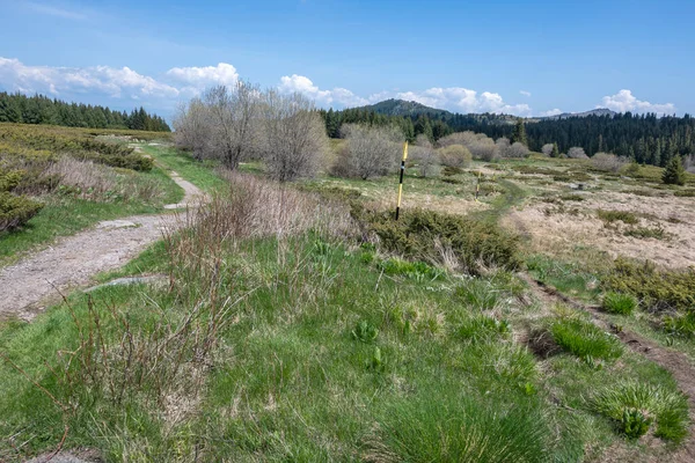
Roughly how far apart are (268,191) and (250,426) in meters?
6.68

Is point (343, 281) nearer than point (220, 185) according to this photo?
Yes

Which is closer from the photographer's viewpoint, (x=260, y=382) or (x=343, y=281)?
(x=260, y=382)

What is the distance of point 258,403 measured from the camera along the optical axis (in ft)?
9.30

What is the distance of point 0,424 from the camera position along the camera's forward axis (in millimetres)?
2738

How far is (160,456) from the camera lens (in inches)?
93.6

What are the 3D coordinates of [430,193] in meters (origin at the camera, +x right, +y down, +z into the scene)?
(7.34, -3.34, 35.53)

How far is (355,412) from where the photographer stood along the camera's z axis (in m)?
2.68

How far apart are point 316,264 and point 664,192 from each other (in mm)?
51188

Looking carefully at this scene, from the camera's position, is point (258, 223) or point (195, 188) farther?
point (195, 188)

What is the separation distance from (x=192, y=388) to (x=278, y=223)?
3.98 m

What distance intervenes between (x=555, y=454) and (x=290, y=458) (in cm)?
160

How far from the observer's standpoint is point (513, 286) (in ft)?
19.7

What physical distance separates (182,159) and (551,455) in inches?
1634

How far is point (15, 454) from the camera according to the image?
8.18 feet

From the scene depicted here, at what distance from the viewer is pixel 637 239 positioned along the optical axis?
64.8 ft

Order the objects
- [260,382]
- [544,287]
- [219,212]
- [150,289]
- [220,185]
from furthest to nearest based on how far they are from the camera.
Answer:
1. [220,185]
2. [544,287]
3. [219,212]
4. [150,289]
5. [260,382]

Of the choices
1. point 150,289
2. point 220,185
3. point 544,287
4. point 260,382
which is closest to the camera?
point 260,382

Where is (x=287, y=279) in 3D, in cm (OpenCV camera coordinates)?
(-73, 58, 488)

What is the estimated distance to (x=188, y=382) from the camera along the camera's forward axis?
2998 millimetres

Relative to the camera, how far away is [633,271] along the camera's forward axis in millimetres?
9227

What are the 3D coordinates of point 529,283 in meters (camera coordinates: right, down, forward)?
(3.50, 0.99, 7.68)

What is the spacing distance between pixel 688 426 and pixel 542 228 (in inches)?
767
